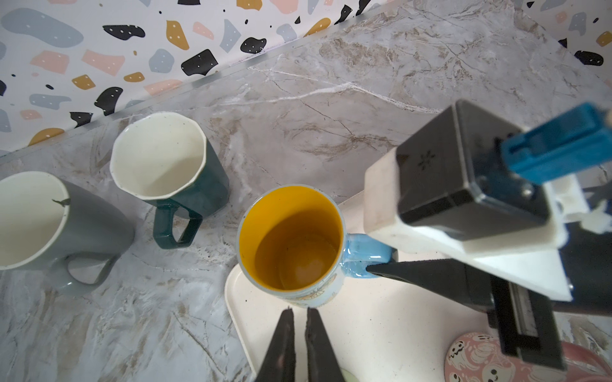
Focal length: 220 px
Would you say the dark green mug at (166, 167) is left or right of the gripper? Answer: left
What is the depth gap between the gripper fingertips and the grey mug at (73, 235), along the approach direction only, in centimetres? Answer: ~10.1 cm
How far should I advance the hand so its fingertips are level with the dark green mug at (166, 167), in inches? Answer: ~7.1 in
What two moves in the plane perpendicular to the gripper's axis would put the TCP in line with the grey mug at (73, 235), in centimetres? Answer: 20.3 cm to the left, 2.4 cm down
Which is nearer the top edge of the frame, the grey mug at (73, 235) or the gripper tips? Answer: the grey mug at (73, 235)
